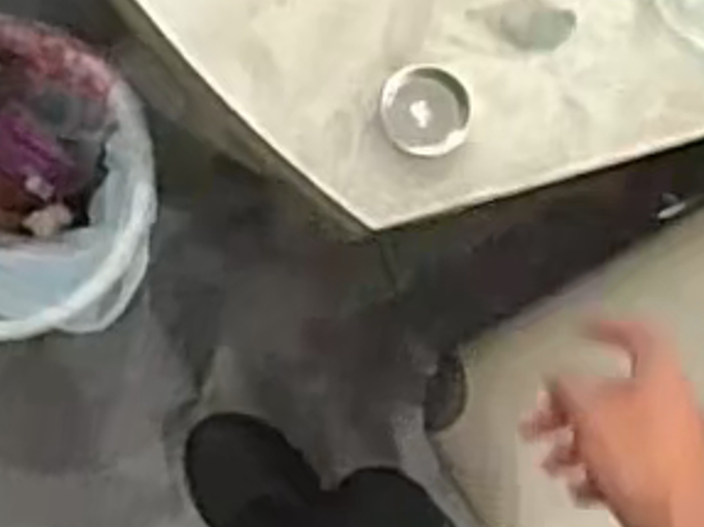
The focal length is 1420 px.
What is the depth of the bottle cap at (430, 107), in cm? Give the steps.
Opposite edges: (424, 64), (424, 161)
Actual size ≈ 5.0 cm
Size in the image = 161 - 64 = 97 px
Depth = focal length * actual size / size in the image = 1420 * 5.0 / 97 = 73.2 cm
